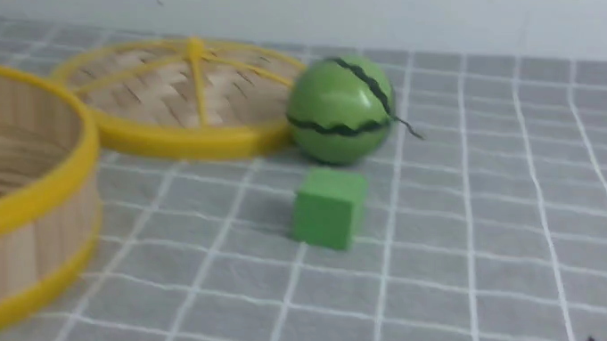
Which is nearest the camera out of pixel (94,314) and pixel (522,98)?
Pixel (94,314).

Guess how far pixel (86,239) is from the lens.
Roughly 0.354 meters.

Give me the depth of pixel (305,52).
Roughly 0.685 meters.

